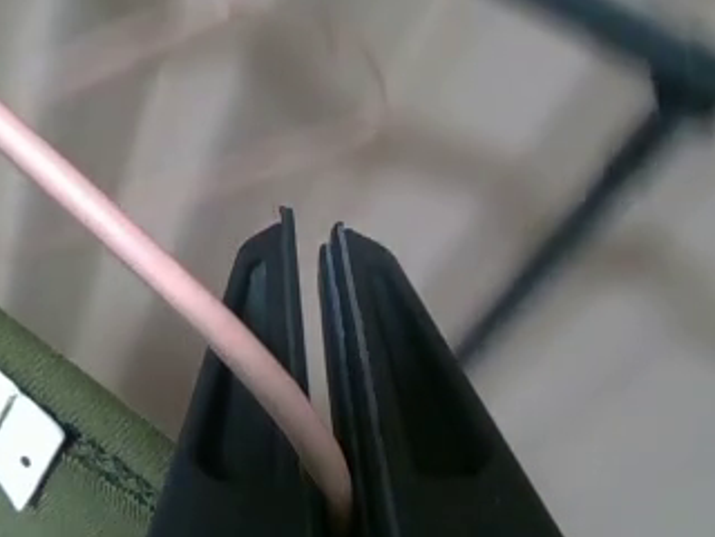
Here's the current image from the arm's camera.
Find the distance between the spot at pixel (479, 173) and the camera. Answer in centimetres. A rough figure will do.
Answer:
Close to 65 cm.
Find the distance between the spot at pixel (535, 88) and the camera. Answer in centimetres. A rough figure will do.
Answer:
Close to 59 cm.
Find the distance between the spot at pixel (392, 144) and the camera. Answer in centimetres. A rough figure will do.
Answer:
Close to 62 cm.
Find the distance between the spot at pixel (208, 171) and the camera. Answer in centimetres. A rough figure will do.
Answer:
Close to 70 cm.
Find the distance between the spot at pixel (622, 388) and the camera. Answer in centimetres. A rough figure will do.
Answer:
Close to 76 cm.
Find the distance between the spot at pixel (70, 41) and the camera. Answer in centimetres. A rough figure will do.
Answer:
Close to 63 cm.
